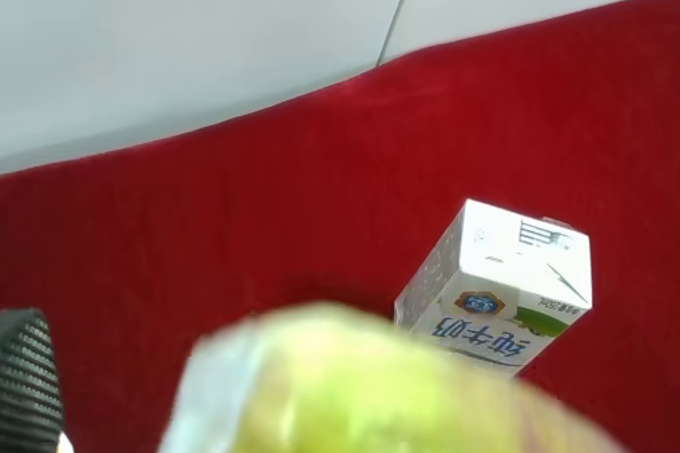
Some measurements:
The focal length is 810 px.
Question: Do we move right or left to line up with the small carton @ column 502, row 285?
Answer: right

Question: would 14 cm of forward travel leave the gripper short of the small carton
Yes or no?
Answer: Yes.

